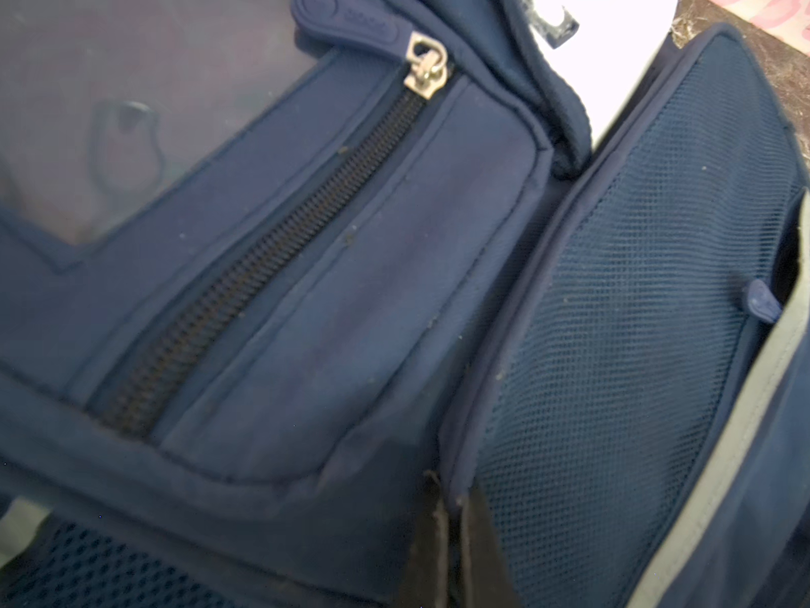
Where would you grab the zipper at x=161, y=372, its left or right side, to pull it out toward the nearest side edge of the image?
left
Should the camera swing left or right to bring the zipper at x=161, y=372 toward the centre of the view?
left
